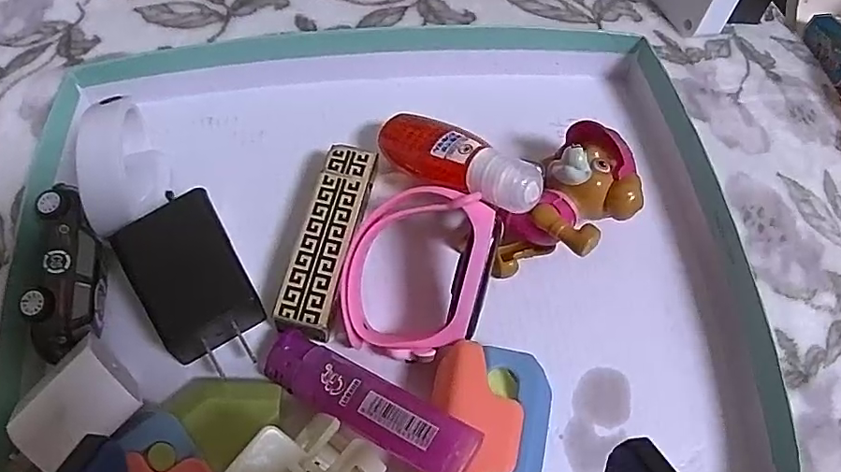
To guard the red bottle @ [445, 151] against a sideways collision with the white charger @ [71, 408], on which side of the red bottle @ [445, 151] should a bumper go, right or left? left
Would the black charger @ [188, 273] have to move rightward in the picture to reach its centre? yes
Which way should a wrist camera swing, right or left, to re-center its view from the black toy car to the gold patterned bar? right
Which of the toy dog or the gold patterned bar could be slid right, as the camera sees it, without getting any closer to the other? the toy dog
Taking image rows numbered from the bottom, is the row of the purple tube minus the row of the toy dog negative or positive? negative
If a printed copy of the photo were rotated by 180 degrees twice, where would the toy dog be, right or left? right
